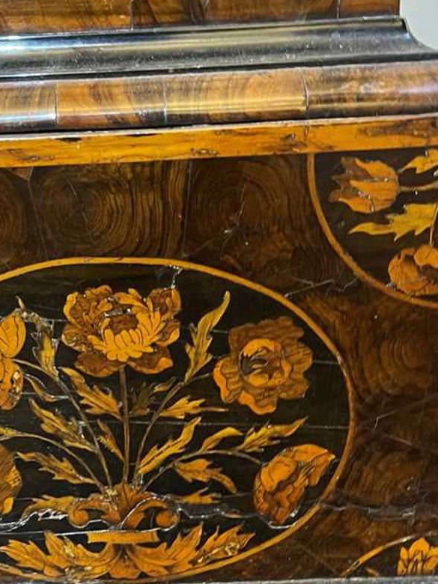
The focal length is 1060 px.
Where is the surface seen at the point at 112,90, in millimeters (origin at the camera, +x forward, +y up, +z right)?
(652, 124, -66)

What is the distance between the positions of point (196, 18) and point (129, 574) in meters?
0.38

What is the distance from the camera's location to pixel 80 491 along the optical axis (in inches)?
28.1

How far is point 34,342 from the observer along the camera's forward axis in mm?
679

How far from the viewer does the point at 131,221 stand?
0.66m

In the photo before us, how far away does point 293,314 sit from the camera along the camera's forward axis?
69cm

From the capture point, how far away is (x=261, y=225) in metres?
0.67

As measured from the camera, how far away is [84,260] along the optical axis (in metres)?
0.66

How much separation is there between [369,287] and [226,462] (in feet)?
0.49

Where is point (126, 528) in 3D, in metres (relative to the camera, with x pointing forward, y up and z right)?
(0.73, -0.16, -0.06)

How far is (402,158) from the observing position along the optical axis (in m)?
0.66

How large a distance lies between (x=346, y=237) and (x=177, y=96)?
0.14 meters

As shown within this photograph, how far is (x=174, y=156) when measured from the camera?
648 millimetres

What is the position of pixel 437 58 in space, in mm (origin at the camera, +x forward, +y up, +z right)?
(689, 146, 136)

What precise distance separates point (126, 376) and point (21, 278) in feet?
0.31

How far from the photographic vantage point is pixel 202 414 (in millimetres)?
704

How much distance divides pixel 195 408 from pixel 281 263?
0.11 meters

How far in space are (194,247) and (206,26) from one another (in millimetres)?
150
